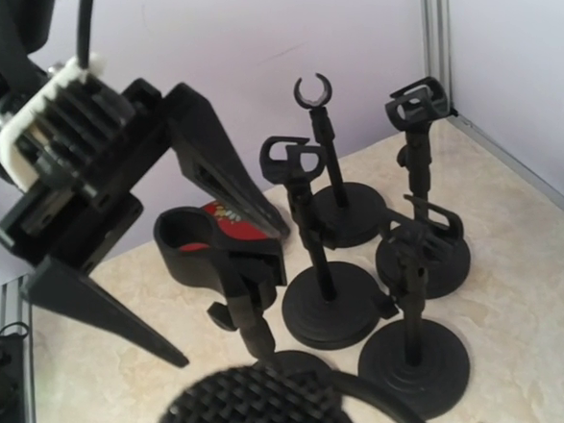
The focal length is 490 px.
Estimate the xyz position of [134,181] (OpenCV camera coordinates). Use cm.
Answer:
(-7.2, -1.5, 23.2)

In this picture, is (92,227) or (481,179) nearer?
(92,227)

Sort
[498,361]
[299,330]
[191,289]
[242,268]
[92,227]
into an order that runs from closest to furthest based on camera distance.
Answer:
[92,227] → [242,268] → [498,361] → [299,330] → [191,289]

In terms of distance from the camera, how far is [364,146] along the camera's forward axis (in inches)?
32.04

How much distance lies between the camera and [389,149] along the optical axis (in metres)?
0.743

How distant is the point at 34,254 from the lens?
0.686 ft

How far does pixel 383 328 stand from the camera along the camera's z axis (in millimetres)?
508

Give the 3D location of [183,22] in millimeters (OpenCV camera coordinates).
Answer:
(-123, -236, 584)

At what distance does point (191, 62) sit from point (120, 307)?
472mm

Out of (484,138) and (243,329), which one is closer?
(243,329)

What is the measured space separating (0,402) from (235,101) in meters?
0.496

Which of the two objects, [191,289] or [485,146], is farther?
[485,146]

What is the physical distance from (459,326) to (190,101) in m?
0.402

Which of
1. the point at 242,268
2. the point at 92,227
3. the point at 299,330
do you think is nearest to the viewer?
the point at 92,227

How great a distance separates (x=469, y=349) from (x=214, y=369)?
0.276m

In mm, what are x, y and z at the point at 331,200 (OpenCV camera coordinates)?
(66, -15, 659)

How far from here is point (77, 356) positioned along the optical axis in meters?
0.579

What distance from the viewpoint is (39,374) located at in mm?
570

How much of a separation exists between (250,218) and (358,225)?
38.1cm

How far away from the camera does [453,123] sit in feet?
2.510

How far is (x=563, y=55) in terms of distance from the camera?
0.518 meters

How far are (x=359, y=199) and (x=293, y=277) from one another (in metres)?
0.140

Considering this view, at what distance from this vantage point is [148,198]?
0.689m
